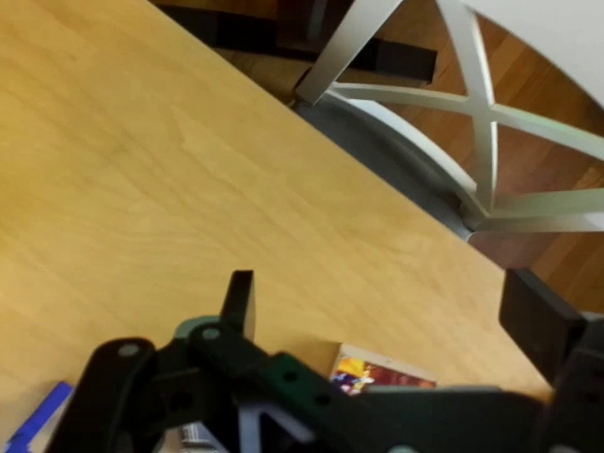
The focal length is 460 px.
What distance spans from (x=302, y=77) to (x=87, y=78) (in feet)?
2.65

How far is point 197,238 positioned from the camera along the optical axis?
0.45 meters

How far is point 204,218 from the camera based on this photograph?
1.464ft

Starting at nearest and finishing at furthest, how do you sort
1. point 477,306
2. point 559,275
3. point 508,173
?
point 477,306, point 508,173, point 559,275

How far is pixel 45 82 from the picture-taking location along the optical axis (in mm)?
415

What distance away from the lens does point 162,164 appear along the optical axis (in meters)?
0.43

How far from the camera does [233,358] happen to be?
105mm

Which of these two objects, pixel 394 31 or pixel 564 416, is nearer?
pixel 564 416

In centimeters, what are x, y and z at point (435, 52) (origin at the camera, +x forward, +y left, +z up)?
(112.8, -32.2, 42.2)

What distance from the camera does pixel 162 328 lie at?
46.2 centimetres

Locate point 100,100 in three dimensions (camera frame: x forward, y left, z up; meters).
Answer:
(0.421, 0.184, 0.116)

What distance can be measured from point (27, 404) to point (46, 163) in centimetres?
24.8

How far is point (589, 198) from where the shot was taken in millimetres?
511

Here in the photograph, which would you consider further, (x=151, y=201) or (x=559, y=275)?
(x=559, y=275)

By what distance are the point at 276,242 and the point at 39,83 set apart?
0.26 m

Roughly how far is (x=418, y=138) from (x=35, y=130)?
475 mm

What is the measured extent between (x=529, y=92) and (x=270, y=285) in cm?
107.4

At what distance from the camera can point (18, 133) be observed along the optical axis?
0.42 m

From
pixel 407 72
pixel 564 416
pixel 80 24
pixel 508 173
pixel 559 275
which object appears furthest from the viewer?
pixel 559 275

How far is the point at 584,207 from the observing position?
0.51 meters

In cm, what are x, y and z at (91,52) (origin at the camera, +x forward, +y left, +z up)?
(41.4, 19.0, 15.7)

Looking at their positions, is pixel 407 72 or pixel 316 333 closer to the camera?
pixel 316 333

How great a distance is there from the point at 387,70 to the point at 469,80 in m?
0.68
